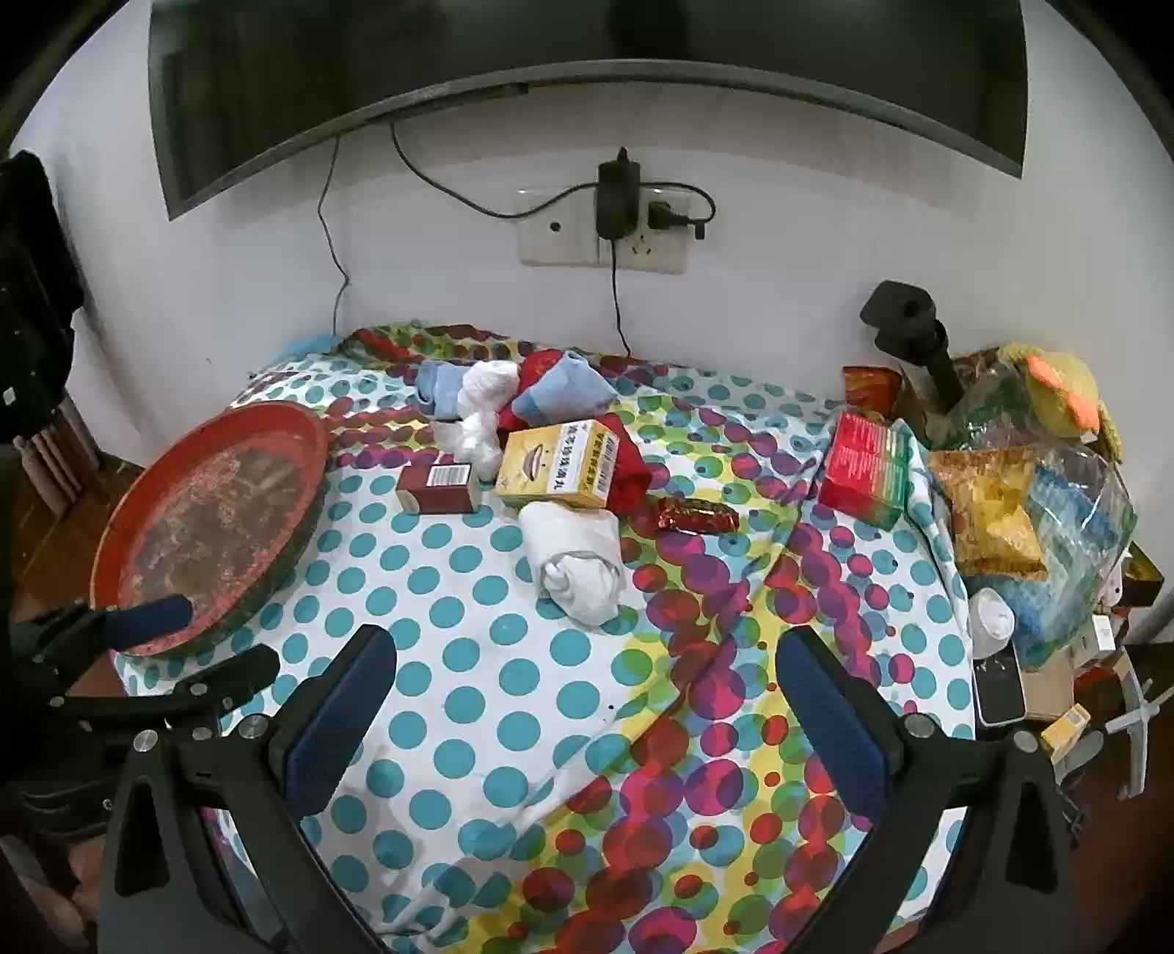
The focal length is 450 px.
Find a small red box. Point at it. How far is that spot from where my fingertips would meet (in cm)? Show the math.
Where the fingertips would meet: pixel (589, 620), depth ~ 12.9 cm
Small red box: pixel (439, 489), depth ~ 33.0 cm
Forward = object depth - fingertip depth = 33.0 - 12.9 = 20.1 cm
Right of the fingertips ~ -11.2 cm
Down from the fingertips ~ -4.2 cm
Total distance = sqrt(forward**2 + right**2 + down**2) = sqrt(20.1**2 + (-11.2)**2 + (-4.2)**2) = 23.4 cm
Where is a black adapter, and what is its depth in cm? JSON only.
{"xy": [617, 202], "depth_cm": 32.5}
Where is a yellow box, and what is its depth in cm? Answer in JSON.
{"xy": [562, 464], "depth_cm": 29.3}
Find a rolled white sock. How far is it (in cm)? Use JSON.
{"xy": [577, 562], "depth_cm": 25.9}
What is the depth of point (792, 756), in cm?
20.6
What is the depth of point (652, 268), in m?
0.405
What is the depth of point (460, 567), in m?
0.312
